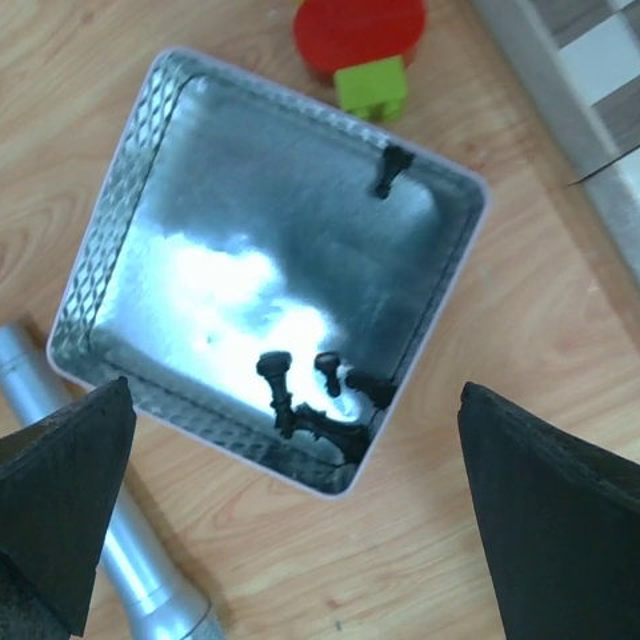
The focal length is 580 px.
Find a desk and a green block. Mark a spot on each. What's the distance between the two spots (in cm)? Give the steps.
Desk: at (552, 347), depth: about 31.2 cm
Green block: at (372, 87), depth: about 27.5 cm
Gap across the image: about 16.2 cm
Depth gap = 31.2 - 27.5 = 3.7 cm
Straight-line distance = sqrt(gap across the image^2 + depth gap^2) = sqrt(16.2^2 + 3.7^2) = 16.6 cm
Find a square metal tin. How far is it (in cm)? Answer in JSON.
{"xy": [127, 227], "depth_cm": 32.5}
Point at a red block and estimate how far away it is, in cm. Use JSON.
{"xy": [358, 30], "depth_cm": 27.2}
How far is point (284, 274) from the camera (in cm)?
32.1
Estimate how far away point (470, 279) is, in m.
0.313
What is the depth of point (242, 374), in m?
0.331
